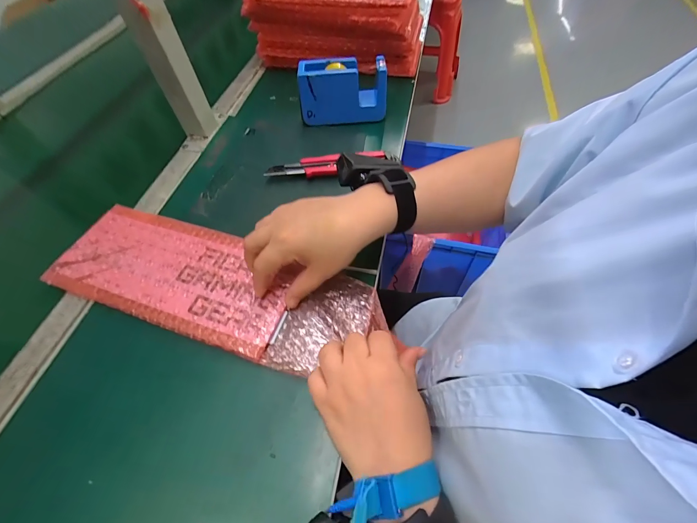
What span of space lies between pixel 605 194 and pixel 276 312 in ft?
0.921

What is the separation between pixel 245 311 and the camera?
32.5cm

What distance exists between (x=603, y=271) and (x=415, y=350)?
0.567 ft

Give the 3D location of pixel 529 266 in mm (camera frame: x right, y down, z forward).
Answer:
(118, 3, 208)

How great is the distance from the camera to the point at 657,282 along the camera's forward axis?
6.12 inches

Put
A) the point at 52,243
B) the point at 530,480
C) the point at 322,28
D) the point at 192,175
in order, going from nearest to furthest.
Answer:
the point at 530,480
the point at 192,175
the point at 322,28
the point at 52,243

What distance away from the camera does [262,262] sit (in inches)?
11.66

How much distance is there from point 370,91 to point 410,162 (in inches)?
22.65

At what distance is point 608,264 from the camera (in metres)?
0.171

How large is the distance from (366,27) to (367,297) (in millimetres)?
446

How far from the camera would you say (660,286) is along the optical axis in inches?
6.08

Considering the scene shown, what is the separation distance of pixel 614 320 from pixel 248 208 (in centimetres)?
38.8

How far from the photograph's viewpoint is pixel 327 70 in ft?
1.453

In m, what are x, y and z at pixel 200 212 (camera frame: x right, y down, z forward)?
(-0.193, -0.064, 0.416)

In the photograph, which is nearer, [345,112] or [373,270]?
[373,270]

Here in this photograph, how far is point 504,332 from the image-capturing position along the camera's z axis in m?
0.205

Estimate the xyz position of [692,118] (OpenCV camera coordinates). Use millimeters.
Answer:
(187, -78, 173)

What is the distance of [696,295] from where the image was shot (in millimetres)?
124

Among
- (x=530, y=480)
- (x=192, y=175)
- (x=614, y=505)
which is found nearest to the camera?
(x=614, y=505)

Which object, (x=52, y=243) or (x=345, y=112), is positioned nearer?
(x=345, y=112)

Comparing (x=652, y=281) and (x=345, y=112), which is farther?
(x=345, y=112)

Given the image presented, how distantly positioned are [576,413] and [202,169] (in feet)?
1.611

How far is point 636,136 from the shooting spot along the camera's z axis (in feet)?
0.659
